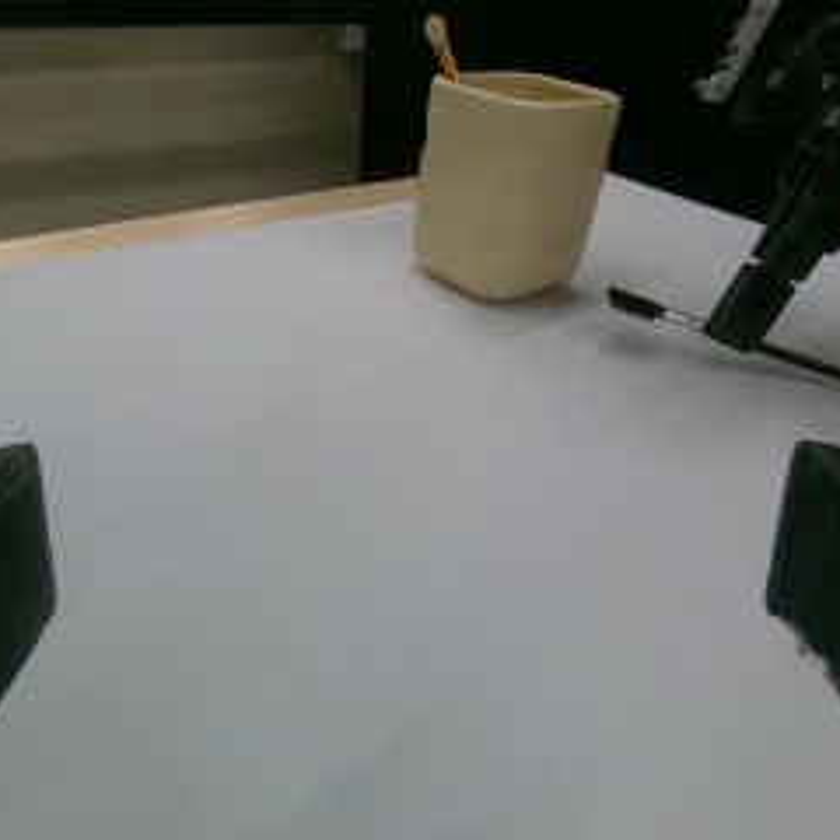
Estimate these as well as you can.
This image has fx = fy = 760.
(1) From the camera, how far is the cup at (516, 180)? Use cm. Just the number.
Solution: 39.1
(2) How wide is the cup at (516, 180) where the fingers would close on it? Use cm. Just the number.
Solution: 9.7
